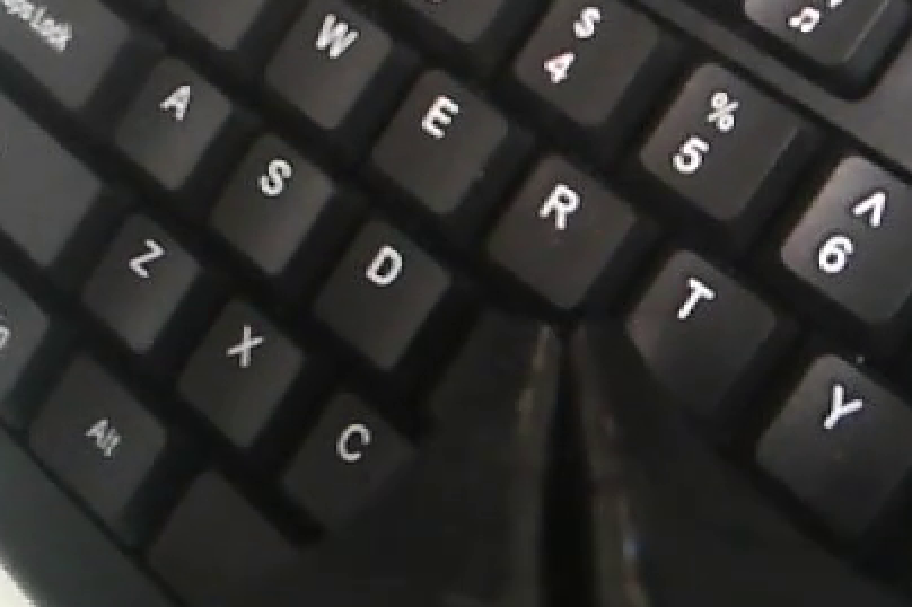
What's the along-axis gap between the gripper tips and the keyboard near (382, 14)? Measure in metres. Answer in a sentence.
Along the gripper's pointing direction, the keyboard near (382, 14) lies ahead of the fingertips by 0.040 m.
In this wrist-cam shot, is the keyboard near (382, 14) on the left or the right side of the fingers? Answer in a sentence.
Relative to my fingers, the keyboard near (382, 14) is on my left.
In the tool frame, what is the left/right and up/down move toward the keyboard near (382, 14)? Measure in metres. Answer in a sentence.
Aligning the claw with the keyboard near (382, 14) in the gripper's own frame takes 0.023 m to the left and 0.040 m up.
